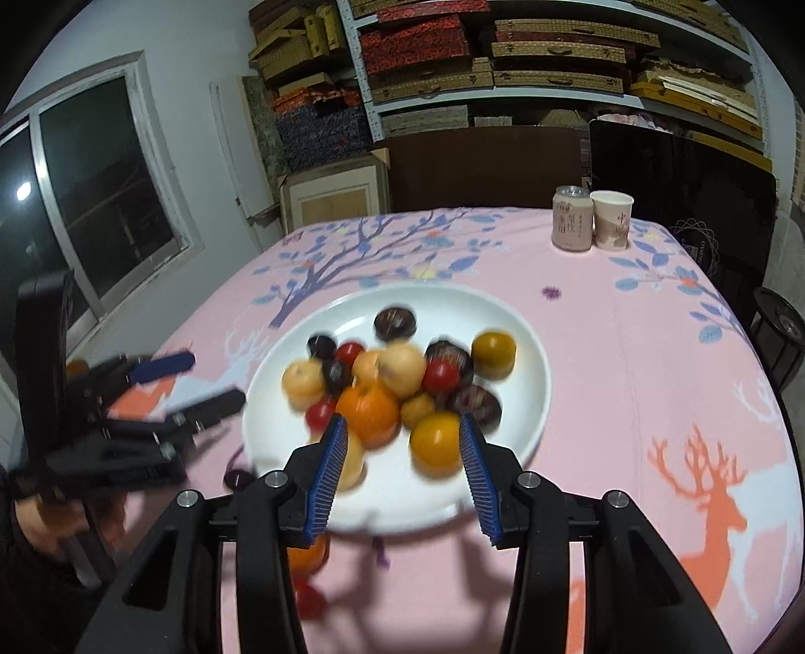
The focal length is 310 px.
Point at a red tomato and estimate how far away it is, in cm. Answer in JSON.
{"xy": [443, 378], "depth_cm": 21.9}
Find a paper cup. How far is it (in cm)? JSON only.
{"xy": [613, 208], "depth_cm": 34.1}
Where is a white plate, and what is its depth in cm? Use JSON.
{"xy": [395, 500], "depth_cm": 19.0}
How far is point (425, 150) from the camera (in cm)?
113.8
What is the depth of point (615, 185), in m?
0.85
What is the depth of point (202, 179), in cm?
108.4
